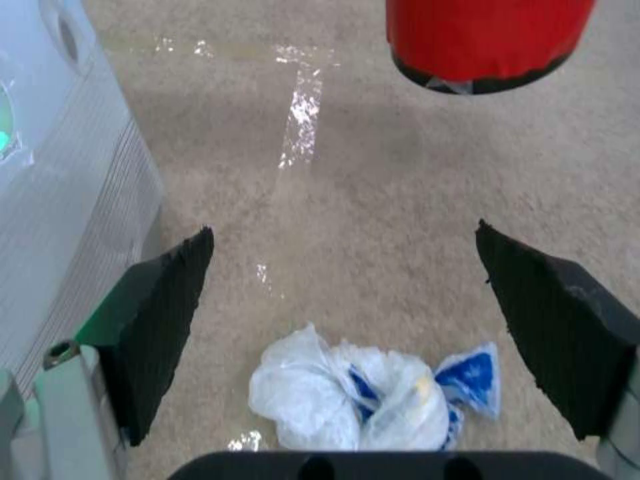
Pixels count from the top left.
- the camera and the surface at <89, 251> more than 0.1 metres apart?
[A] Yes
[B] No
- [A]
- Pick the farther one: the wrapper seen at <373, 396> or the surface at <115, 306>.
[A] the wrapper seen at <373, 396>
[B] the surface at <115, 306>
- [A]
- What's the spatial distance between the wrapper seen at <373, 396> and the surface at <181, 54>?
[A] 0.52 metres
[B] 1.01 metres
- [A]
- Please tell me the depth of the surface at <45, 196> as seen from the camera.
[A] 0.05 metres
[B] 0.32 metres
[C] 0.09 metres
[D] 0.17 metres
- [D]
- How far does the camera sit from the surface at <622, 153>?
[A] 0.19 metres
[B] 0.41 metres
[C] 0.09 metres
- [B]
